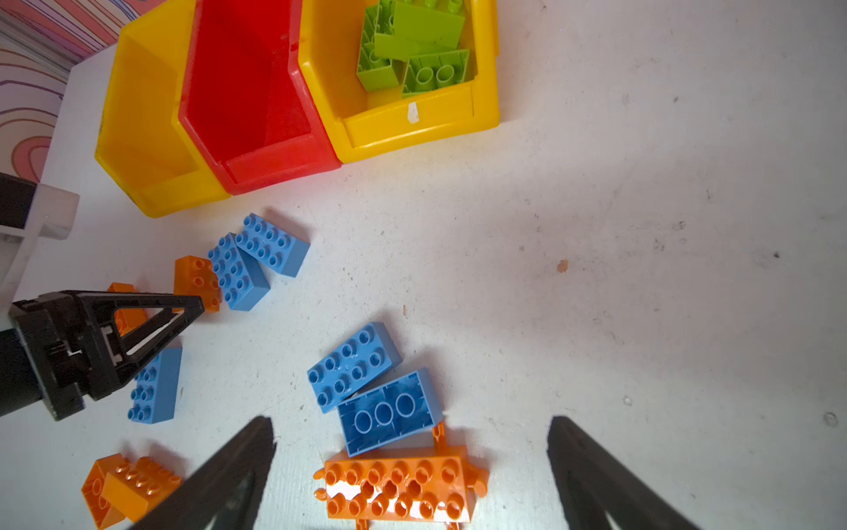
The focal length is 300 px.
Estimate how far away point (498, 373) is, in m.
0.193
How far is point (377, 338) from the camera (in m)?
0.206
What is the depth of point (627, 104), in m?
0.198
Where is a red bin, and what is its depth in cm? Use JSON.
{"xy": [248, 113], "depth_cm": 29.6}
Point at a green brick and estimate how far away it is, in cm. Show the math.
Location: (436, 70)
Edges: (404, 77), (467, 69)
Size in pixels = √((467 − 404)² + (77 − 69)²) = 64 px
Actual size ≈ 4.8 cm
Depth = focal length × actual size / size in pixels = 300 × 4.8 / 64 = 22.5 cm
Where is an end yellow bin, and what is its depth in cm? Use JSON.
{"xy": [148, 155], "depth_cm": 31.9}
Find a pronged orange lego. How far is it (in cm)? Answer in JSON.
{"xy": [195, 280], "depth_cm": 27.7}
